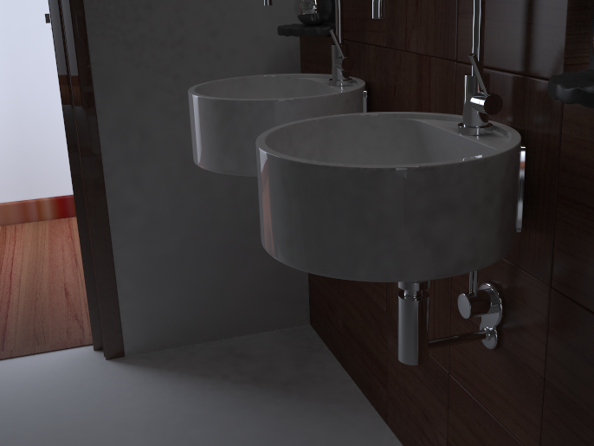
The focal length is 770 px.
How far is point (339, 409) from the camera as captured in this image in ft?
6.76

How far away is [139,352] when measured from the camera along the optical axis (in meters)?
2.40

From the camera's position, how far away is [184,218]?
7.59 feet

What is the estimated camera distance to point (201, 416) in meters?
2.05

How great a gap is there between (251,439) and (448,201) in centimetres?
111

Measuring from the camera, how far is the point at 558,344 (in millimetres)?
1204

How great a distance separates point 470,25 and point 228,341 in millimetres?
1437

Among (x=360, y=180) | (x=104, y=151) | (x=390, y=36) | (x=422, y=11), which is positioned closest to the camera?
(x=360, y=180)

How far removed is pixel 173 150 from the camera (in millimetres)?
2244

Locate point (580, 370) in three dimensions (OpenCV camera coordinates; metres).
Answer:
(0.43, 0.22, 1.16)

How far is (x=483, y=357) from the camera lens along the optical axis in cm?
144

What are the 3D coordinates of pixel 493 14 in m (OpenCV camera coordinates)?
(0.32, -0.34, 1.26)

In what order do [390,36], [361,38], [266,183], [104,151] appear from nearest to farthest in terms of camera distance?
1. [266,183]
2. [390,36]
3. [361,38]
4. [104,151]

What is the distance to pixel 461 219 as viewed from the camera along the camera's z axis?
1.07 meters

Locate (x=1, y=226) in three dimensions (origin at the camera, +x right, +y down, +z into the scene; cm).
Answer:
(-142, 2, 368)

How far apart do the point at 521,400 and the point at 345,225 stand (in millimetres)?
514

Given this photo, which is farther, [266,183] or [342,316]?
[342,316]

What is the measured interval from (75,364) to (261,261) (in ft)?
2.13

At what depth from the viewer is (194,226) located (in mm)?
2331

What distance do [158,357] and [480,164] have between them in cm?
156

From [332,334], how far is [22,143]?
204 cm

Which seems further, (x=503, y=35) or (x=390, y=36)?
(x=390, y=36)
